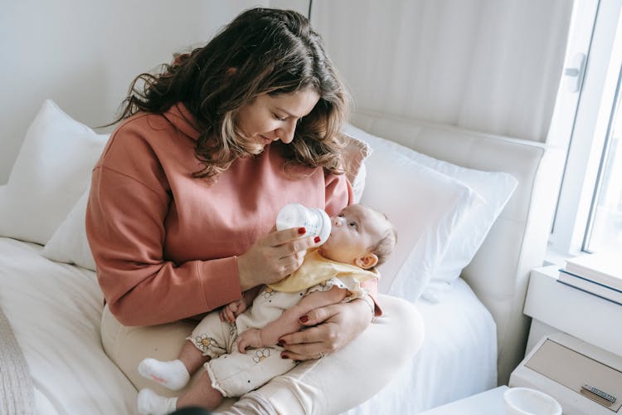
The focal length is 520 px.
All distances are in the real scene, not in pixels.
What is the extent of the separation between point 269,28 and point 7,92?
1722 mm

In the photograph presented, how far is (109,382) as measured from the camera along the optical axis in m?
1.04

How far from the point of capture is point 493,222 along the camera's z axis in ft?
5.18

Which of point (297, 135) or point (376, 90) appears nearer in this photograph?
point (297, 135)

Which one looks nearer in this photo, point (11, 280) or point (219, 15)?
point (11, 280)

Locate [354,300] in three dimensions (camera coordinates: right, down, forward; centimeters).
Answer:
(9, 20, 114)

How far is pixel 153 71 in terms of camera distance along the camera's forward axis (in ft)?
8.08

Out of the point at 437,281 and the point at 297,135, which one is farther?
the point at 437,281

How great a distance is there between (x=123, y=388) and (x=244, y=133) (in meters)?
0.58

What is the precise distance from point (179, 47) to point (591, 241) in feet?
6.57

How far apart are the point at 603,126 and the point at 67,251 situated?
1.70 metres

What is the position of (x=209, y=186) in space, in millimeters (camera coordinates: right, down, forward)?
(-220, -46, 1138)

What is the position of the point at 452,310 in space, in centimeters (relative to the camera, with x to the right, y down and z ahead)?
(41, 30, 153)

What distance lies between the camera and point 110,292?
1068 millimetres

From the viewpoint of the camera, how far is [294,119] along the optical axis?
3.70 feet

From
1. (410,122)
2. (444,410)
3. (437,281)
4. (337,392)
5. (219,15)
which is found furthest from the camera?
(219,15)

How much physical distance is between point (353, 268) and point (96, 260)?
21.2 inches

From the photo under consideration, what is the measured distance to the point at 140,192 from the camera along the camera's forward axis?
1.05 meters

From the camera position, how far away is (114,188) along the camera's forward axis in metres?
1.04

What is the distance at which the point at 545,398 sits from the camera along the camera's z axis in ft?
3.81

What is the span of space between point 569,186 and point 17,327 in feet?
5.34

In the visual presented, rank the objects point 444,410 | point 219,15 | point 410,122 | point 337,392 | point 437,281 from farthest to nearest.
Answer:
1. point 219,15
2. point 410,122
3. point 437,281
4. point 444,410
5. point 337,392

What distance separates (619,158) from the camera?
1.63 m
